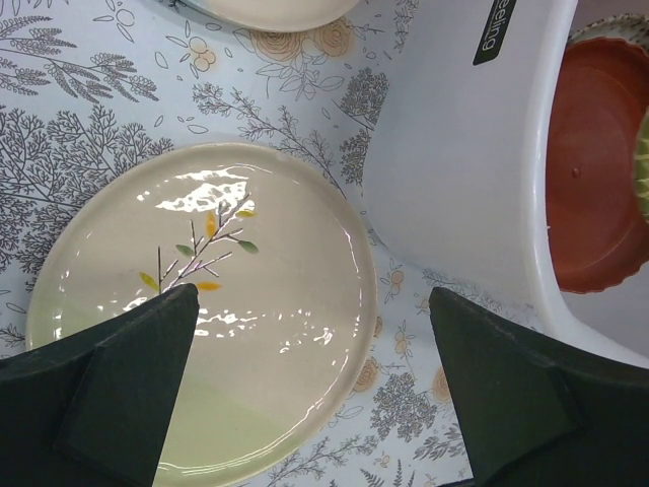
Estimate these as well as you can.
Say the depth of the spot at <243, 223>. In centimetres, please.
Approximately 23.7 centimetres
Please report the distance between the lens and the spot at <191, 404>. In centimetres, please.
Approximately 23.8 centimetres
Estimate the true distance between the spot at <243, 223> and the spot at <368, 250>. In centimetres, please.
Approximately 9.5 centimetres
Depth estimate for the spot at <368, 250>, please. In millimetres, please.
Approximately 285 millimetres
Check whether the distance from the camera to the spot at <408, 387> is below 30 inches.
Yes
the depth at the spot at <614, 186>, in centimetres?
Approximately 30.4 centimetres
